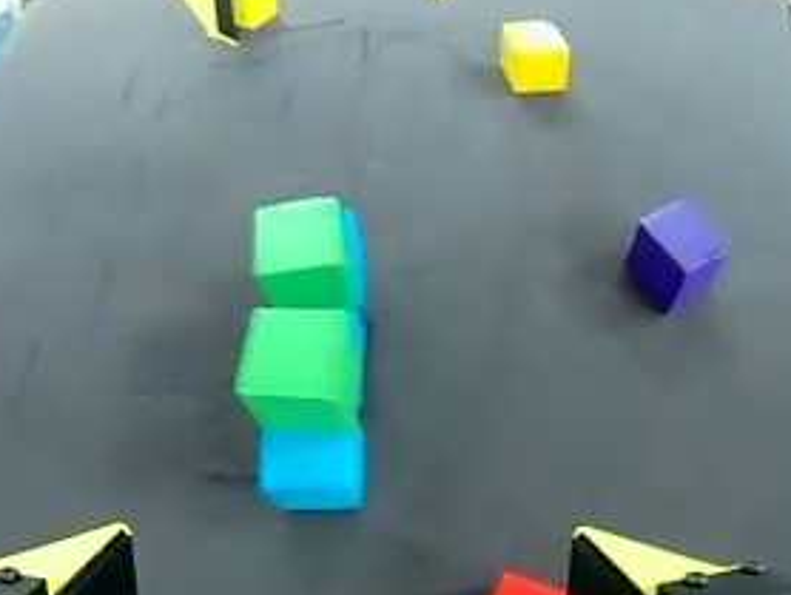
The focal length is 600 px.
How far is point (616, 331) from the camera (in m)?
0.231
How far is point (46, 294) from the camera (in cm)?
28.6
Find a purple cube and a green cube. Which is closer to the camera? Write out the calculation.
Purple cube: at (678, 249), depth: about 21.1 cm
Green cube: at (300, 362), depth: about 17.7 cm
Comparison: 17.7 < 21.1
Closer: green cube
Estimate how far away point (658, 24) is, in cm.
34.3
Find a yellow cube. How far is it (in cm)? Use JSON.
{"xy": [533, 49], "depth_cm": 28.9}
